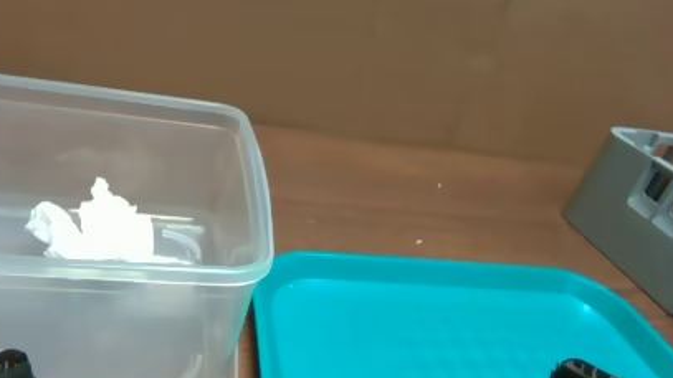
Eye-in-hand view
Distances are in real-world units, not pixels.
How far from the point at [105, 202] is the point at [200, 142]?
2.9 in

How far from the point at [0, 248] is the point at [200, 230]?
5.2 in

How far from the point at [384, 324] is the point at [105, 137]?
9.0 in

